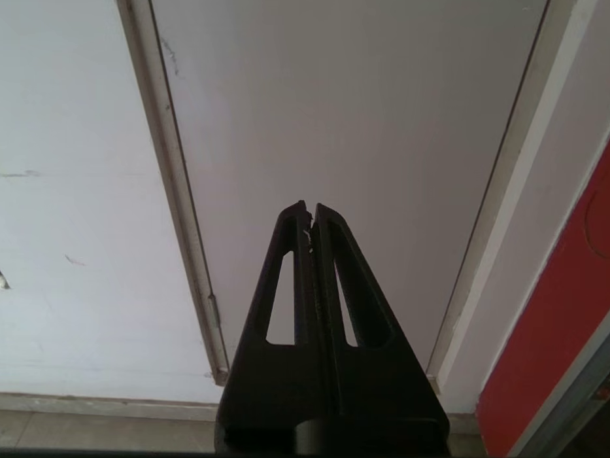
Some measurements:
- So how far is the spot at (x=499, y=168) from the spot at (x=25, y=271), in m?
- about 0.919 m
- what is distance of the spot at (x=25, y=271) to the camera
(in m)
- about 0.839 m
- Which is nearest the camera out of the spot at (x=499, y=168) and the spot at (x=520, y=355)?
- the spot at (x=499, y=168)
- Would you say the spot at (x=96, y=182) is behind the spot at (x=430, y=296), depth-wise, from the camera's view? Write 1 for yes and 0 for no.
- 0
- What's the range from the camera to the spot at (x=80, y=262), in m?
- about 0.818 m
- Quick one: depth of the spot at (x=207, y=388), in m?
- about 1.109 m
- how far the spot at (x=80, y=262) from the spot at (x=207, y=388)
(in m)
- about 0.498 m
